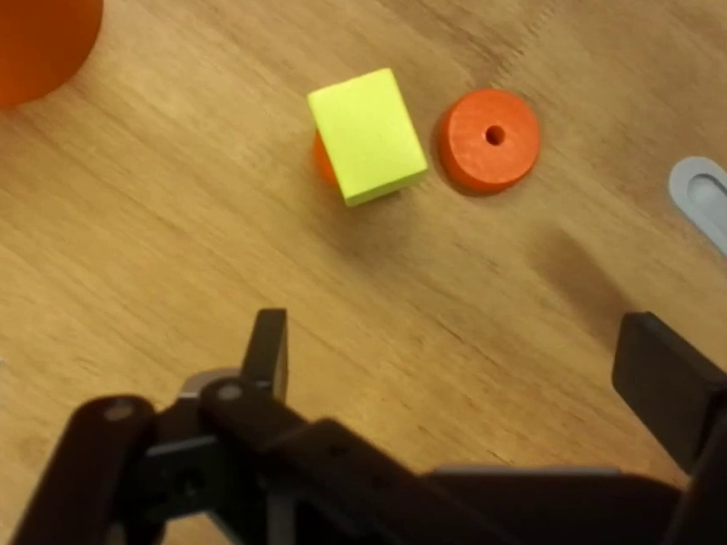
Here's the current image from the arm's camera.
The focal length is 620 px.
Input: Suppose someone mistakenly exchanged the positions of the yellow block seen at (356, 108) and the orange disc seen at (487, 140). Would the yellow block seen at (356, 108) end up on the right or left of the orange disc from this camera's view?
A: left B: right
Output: B: right
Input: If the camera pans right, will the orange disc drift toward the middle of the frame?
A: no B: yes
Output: B: yes
